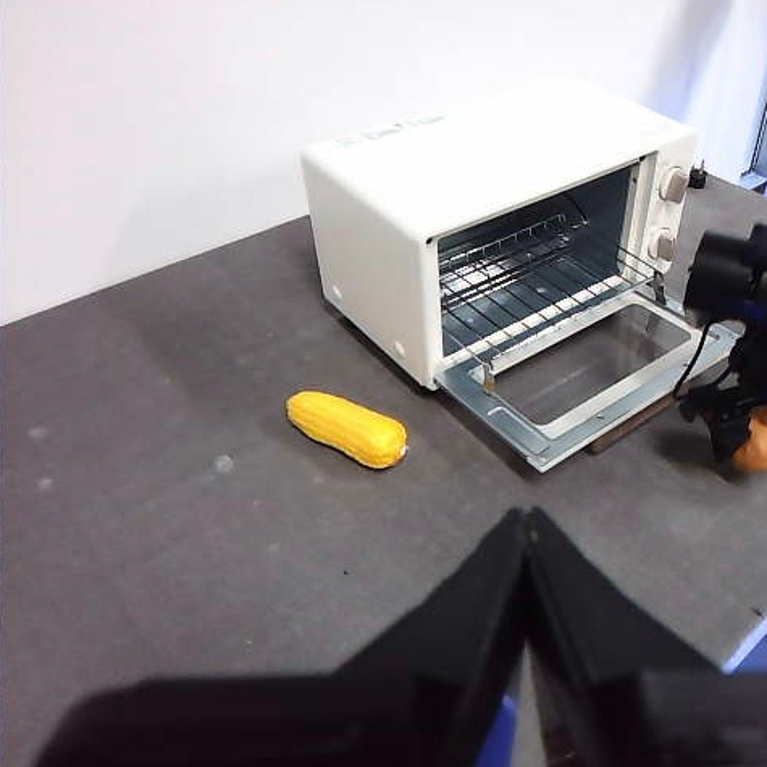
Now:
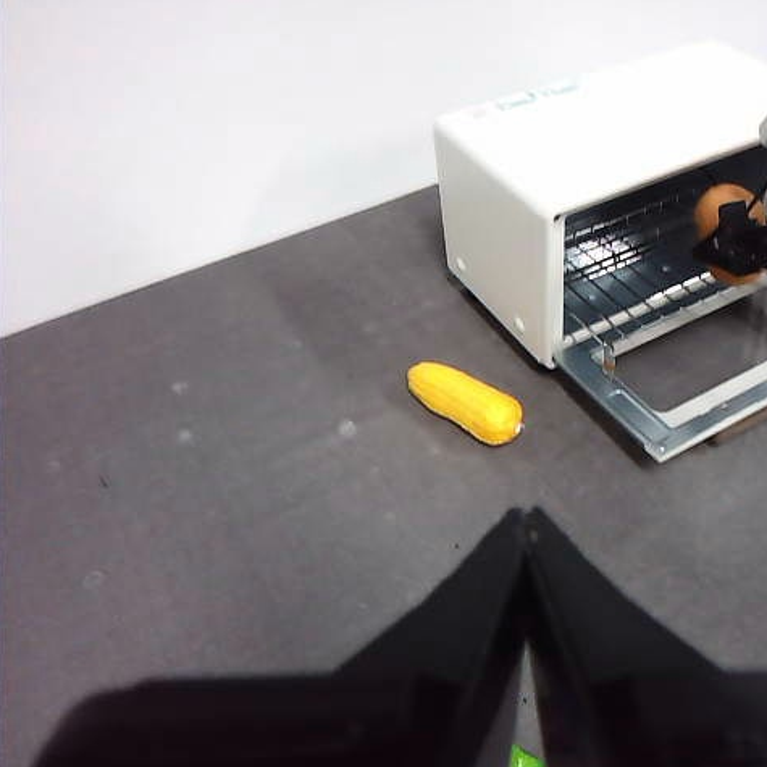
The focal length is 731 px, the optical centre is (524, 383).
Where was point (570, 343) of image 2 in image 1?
[451, 364]
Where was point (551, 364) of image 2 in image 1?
[433, 385]
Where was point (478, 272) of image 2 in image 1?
[355, 299]
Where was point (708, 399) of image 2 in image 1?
[584, 410]
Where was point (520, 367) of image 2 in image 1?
[403, 391]
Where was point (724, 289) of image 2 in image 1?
[593, 307]
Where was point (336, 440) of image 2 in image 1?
[213, 476]
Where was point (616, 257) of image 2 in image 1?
[491, 281]
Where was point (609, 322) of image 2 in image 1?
[487, 342]
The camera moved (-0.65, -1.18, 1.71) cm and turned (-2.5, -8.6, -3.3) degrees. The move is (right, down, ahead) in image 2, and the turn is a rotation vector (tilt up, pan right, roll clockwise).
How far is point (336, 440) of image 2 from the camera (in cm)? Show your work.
Same point in image 1: (213, 476)
Lens distortion: small
With the camera's turn undone = (213, 476) rotated by (2.5, 8.6, 3.3) degrees = (333, 426)
Disparity in y = 426 − 440 = -14 px
Pixels from centre = 426 − 383 = 43 px
Depth = (focal length × move down − pixels from centre × move ahead) / disparity = (731 × (-1.18) − 43 × 1.71) / (-14) = (-862.58 − 73.53) / (-14) = -936.11 / (-14) = 66.9 cm
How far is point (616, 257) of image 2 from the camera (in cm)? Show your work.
Same point in image 1: (491, 281)
Lens distortion: small
With the camera's turn undone = (491, 281) rotated by (2.5, 8.6, 3.3) degrees = (608, 249)
Disparity in x = 608 − 616 = -8 px, too small to triangulate
Estimated depth ≈ 82.5 cm
